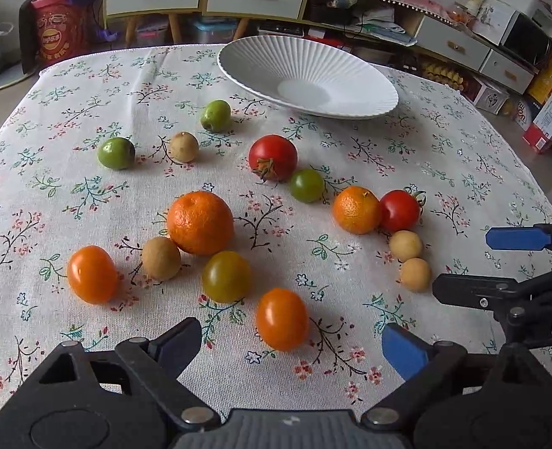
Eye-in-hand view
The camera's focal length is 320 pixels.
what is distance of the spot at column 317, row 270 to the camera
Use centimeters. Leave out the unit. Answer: 21.3
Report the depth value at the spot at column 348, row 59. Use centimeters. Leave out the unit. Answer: 38.2
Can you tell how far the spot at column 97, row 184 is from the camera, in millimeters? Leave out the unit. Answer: 226
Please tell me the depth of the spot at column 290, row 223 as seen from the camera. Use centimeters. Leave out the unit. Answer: 23.7
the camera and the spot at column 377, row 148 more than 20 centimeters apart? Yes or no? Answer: Yes
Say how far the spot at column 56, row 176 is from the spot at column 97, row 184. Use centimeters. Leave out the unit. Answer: 4.9
